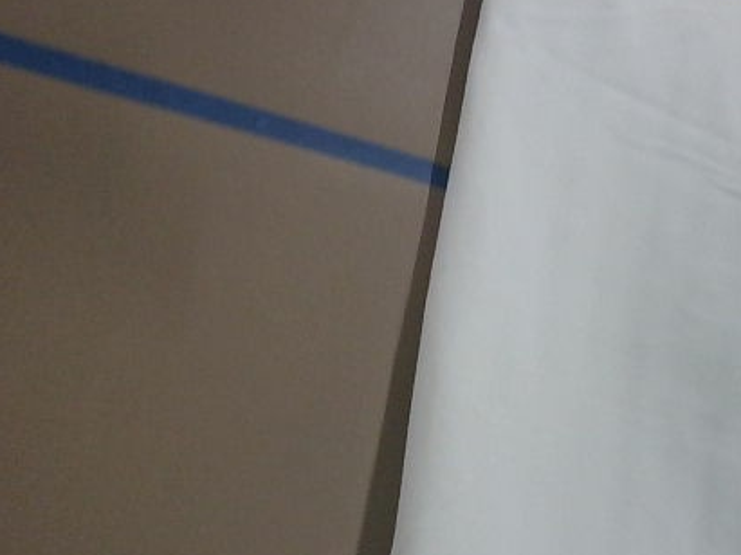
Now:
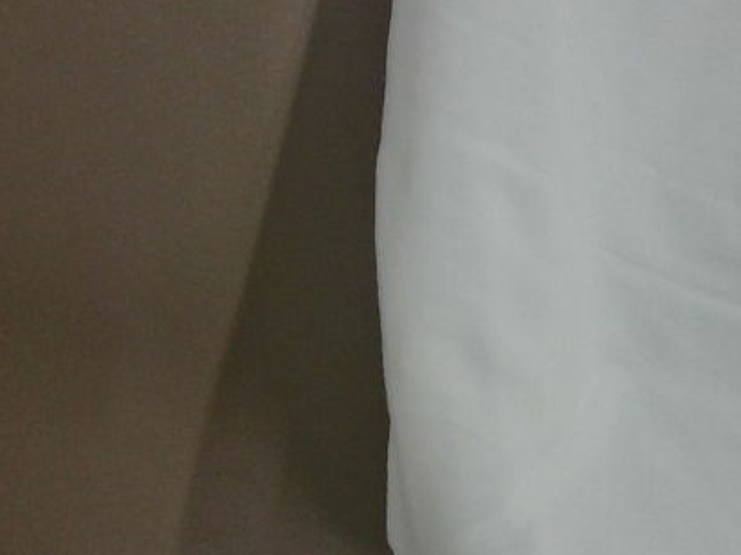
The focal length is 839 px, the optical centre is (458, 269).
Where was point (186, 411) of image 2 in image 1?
out of view
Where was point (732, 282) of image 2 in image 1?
out of view
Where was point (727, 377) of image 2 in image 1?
out of view
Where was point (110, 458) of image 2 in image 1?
out of view
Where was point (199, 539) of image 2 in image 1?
out of view
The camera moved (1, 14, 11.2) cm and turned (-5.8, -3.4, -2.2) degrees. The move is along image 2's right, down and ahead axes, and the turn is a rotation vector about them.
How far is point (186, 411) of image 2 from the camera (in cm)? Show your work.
In image 1: out of view, so can't triangulate
Depth by eye: about 17.3 cm
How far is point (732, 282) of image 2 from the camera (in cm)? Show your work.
In image 1: out of view, so can't triangulate
Depth by eye: about 22.6 cm
